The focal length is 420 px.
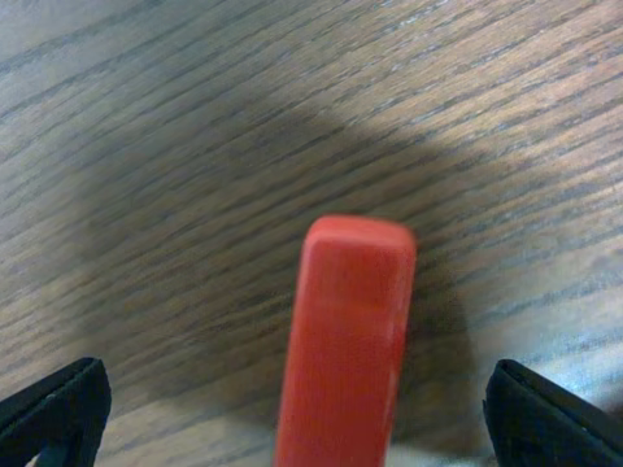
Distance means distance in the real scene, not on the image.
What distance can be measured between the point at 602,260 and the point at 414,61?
0.07 meters

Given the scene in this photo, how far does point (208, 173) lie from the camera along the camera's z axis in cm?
12.3

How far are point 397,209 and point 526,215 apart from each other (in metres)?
0.03

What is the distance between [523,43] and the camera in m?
0.11

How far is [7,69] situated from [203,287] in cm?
10.1

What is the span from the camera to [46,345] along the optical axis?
130 mm

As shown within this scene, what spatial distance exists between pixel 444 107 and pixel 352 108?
2.4cm

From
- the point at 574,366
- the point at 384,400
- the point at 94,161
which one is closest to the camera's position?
the point at 384,400

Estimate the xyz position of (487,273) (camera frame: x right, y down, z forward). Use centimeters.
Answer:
(4.5, 1.0, 11.0)

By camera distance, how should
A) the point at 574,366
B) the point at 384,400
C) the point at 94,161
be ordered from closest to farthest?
the point at 384,400
the point at 574,366
the point at 94,161

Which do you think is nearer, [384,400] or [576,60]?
[384,400]

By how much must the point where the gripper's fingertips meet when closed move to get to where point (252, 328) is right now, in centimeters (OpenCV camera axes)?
(-1.2, -0.7, 2.4)

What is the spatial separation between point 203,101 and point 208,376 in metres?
0.08

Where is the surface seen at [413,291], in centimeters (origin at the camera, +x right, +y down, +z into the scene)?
(2.7, 1.5, 11.2)

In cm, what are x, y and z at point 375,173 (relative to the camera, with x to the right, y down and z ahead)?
(1.7, -1.6, 11.5)

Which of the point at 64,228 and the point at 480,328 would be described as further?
the point at 64,228

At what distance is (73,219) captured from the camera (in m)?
0.13

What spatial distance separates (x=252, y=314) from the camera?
11.9 centimetres

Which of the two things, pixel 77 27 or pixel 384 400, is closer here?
pixel 384 400

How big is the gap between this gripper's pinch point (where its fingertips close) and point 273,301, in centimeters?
2.8

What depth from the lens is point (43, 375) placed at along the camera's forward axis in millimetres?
130

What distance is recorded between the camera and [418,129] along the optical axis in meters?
0.11

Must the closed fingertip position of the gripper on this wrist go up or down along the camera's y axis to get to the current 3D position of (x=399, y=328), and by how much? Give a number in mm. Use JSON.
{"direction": "up", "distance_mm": 17}

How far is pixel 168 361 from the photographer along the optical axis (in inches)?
4.85

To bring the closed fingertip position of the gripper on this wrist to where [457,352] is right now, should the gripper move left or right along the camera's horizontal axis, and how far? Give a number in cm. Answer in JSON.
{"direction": "right", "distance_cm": 4.3}

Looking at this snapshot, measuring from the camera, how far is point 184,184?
0.407 ft

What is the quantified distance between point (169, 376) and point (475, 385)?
8.5 centimetres
